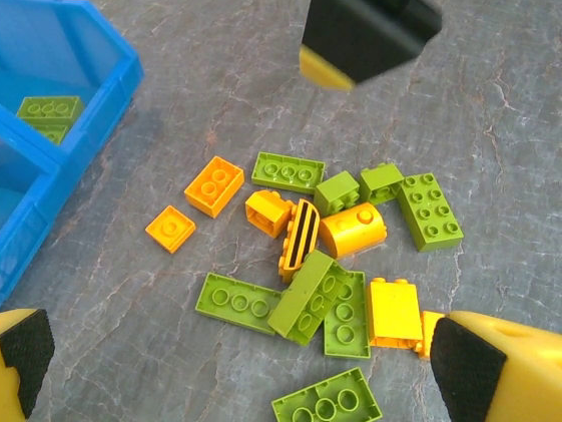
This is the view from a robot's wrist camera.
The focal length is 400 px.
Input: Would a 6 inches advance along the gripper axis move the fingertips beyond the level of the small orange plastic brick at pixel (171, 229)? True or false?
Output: False
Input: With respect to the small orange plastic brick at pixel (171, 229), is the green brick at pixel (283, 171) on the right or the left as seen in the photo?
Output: Right
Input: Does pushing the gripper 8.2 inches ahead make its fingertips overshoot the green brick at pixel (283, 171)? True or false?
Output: False
